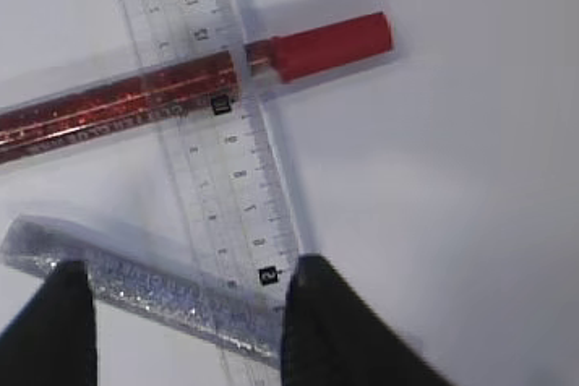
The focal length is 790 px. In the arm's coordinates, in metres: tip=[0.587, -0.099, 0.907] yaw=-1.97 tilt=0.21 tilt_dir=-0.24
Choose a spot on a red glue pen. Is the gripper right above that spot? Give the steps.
Red glue pen: pixel (166, 91)
Spot straight below the gripper: (190, 118)
Offset right in the image ≈ -0.007 m
Offset up in the image ≈ 0.008 m
Image right, in the arm's axes = (cos(yaw), sin(yaw)) = (cos(-1.97), sin(-1.97)) = (-0.389, -0.921)
Image up, in the arm's axes = (-sin(yaw), cos(yaw)) = (0.921, -0.389)
Move = offset right × image right + offset up × image up = -0.007 × (-0.389, -0.921) + 0.008 × (0.921, -0.389) = (0.010, 0.003) m
New position = tip + move = (0.587, -0.099) + (0.010, 0.003) = (0.597, -0.096) m
Length of the move = √(0.010² + 0.003²) = 0.010 m
Lined up (within 0.02 m)? 0.010 < 0.02, so yes
